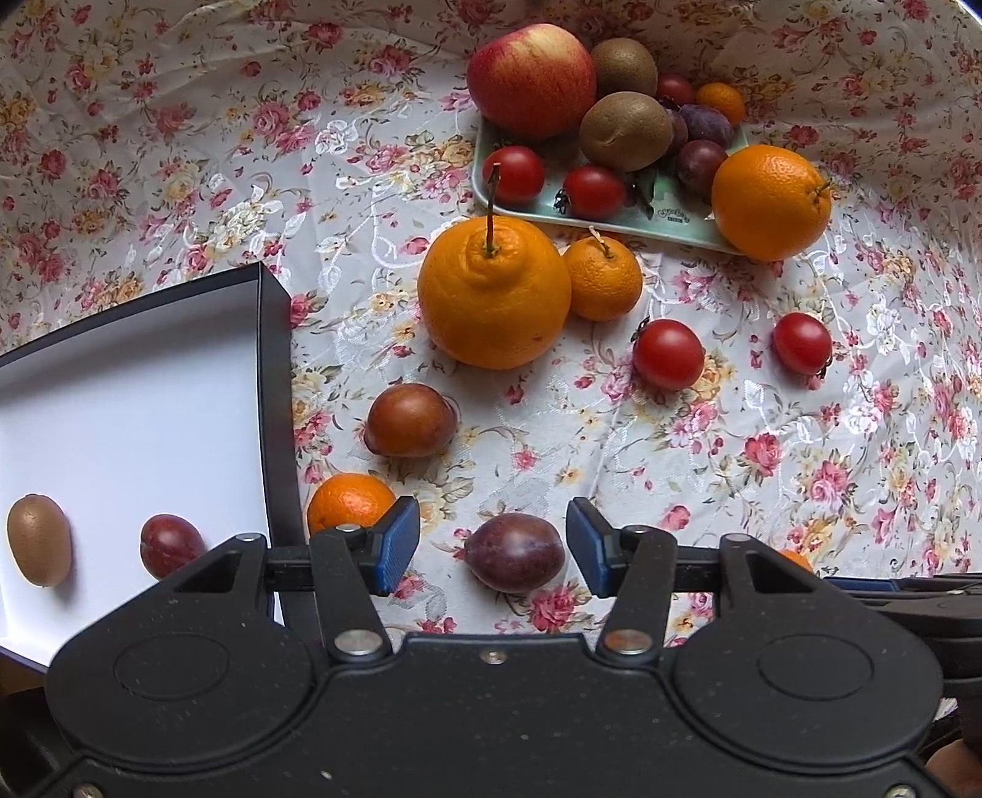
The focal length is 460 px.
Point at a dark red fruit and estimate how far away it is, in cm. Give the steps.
Position in the image: (513, 552)
Endpoints: (479, 579), (552, 525)
Size in the image = sqrt((552 - 479)**2 + (579 - 525)**2) = 91 px
Actual size ~ 3.8 cm
Depth = focal length * actual size / size in the image = 460 * 3.8 / 91 = 19.2 cm
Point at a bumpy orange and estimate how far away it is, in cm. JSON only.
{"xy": [499, 309], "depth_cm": 17.1}
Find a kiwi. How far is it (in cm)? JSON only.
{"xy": [625, 131], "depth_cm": 19.7}
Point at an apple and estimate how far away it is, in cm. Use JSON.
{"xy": [533, 78], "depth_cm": 19.7}
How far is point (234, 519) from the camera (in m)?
0.199
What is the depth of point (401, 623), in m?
0.193
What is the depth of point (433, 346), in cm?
22.4
